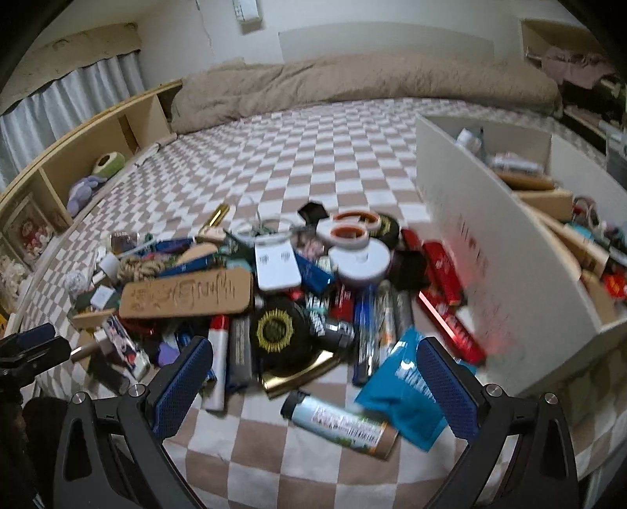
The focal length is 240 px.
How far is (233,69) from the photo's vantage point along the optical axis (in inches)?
30.29

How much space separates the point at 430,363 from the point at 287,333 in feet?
0.327

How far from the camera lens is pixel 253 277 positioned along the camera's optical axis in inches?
8.67

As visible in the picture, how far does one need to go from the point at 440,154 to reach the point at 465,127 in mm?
118

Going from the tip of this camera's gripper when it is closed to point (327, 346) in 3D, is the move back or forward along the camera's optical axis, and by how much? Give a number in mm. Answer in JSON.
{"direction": "forward", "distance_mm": 44}

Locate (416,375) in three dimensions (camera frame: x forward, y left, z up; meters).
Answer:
(0.134, -0.063, -0.067)

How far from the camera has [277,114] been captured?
76.6 cm

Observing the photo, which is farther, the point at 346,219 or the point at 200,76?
the point at 200,76

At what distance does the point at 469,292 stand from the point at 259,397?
192mm

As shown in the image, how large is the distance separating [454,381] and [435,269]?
154mm

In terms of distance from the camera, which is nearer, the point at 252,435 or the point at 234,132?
the point at 252,435

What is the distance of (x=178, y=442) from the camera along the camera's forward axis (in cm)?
13.8

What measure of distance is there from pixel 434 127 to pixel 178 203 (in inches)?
18.58

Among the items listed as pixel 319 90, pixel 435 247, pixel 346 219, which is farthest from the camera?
pixel 319 90

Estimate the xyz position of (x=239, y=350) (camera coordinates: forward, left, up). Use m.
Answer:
(0.174, 0.059, -0.062)

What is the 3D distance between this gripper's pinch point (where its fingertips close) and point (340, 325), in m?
0.049

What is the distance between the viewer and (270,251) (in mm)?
243

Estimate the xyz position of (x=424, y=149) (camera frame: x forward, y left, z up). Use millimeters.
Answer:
(241, -128, 142)

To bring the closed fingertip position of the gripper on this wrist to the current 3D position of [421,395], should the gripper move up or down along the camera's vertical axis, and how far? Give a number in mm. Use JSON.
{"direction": "down", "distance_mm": 42}

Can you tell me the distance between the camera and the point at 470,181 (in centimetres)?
14.8

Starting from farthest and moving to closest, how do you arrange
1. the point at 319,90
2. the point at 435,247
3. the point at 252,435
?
the point at 319,90, the point at 435,247, the point at 252,435

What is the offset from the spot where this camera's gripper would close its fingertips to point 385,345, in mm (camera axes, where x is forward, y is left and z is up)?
(31, -47, -17)

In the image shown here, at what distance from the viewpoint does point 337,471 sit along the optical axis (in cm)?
11.7

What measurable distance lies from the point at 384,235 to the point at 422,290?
0.239 feet

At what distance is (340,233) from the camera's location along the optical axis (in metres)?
0.238

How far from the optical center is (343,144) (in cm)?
46.1

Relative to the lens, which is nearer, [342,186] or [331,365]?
[331,365]
